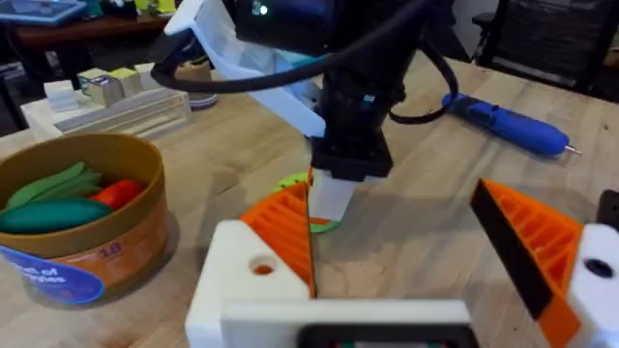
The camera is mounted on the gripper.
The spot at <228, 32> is 0.213 m above the table.
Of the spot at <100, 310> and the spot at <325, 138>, the spot at <100, 310> is lower.
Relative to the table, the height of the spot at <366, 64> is 0.204 m.
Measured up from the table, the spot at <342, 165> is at 0.130 m.
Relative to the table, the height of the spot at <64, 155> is 0.082 m.
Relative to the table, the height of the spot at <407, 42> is 0.219 m.
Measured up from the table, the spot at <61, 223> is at 0.091 m.
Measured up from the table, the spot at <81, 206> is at 0.097 m.
